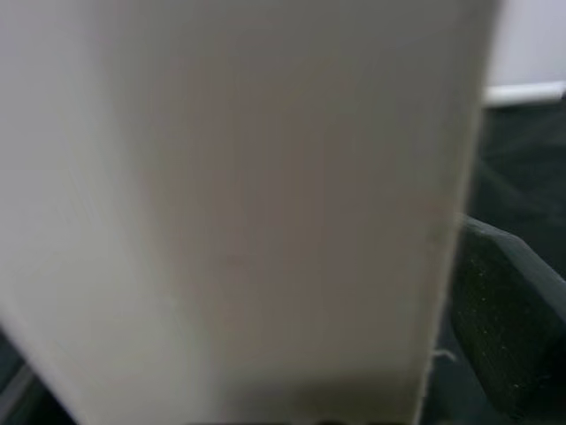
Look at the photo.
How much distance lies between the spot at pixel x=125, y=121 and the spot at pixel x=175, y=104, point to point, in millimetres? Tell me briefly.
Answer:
Approximately 7 millimeters.
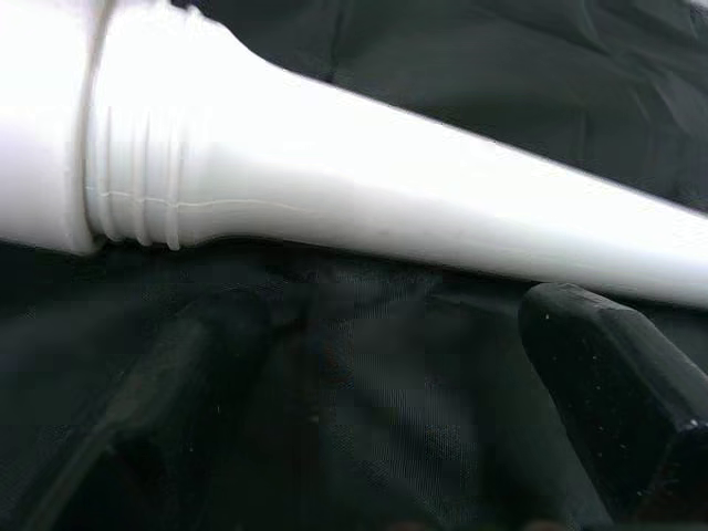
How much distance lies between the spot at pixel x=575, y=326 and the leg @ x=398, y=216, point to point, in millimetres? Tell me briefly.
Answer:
Approximately 40 millimeters.
